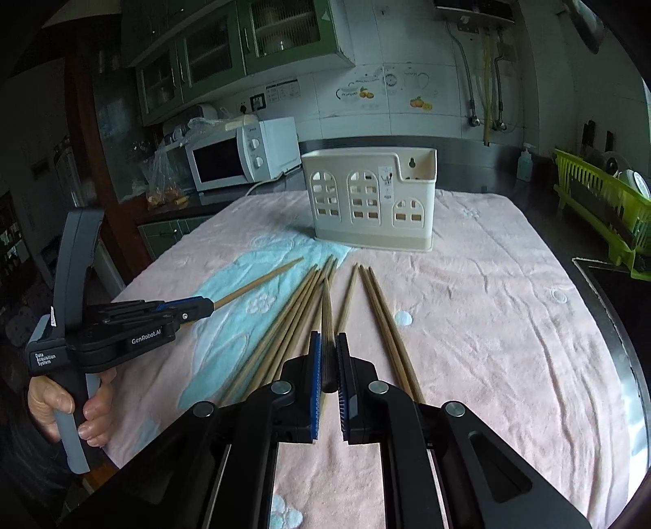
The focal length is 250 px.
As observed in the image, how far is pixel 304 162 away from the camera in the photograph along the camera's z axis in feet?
1.126

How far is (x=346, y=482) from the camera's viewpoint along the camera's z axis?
0.431 feet

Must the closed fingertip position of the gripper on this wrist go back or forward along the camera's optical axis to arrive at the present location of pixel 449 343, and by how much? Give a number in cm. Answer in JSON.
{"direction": "forward", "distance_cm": 8.6}

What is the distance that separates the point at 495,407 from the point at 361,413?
17.0 centimetres

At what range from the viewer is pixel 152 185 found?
1019mm

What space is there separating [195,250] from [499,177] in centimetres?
122.3

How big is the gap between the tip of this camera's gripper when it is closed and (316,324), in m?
0.133

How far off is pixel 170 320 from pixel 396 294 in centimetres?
23.6

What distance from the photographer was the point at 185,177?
1101mm

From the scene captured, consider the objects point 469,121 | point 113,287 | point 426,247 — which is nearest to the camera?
point 426,247

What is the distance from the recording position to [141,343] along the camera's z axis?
0.409 ft

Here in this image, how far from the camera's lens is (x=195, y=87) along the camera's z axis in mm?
751

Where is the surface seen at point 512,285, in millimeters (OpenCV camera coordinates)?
(243, 11, 257)

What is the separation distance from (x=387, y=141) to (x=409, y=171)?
813mm

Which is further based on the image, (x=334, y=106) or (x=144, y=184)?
(x=144, y=184)

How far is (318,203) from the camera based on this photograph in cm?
37.7

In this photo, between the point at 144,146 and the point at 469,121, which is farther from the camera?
the point at 144,146

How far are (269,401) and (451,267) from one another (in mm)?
308

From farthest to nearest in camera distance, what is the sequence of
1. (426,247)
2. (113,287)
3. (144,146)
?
1. (113,287)
2. (144,146)
3. (426,247)

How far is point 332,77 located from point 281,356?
118.4 cm

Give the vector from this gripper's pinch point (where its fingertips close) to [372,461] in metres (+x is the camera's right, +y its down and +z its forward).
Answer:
(0.033, 0.096, 0.013)

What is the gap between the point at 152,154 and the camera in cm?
111.1

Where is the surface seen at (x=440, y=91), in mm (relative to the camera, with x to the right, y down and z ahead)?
(505, -807, 780)

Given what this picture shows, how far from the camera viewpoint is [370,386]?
73mm

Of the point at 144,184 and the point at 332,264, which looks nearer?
the point at 332,264

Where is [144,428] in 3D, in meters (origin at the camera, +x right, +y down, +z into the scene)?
(-0.180, 0.151, 0.166)

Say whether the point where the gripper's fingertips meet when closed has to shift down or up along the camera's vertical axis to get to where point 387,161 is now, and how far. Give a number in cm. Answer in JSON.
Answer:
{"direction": "up", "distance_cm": 18.4}
